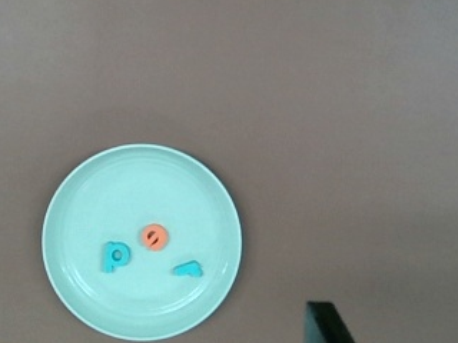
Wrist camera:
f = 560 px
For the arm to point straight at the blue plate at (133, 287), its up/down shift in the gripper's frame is 7 inches down.
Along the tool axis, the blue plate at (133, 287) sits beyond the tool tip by 15 inches.
